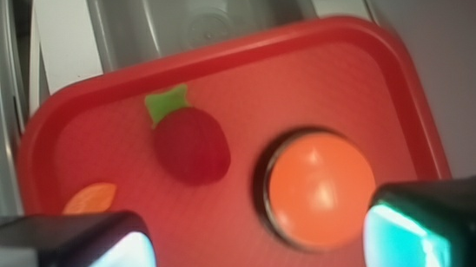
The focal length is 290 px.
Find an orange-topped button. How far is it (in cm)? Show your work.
Position in the image: (320, 187)
Edge pixels: (298, 247), (335, 134)
Size in the image = sqrt((335 - 298)**2 + (247 - 134)**2) = 119 px
True size ~ 7.6 cm
Distance = focal length * true size / size in the image = 290 * 7.6 / 119 = 18.5 cm
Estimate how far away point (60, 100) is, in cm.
19.0
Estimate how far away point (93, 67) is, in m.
0.216
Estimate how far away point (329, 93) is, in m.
0.226
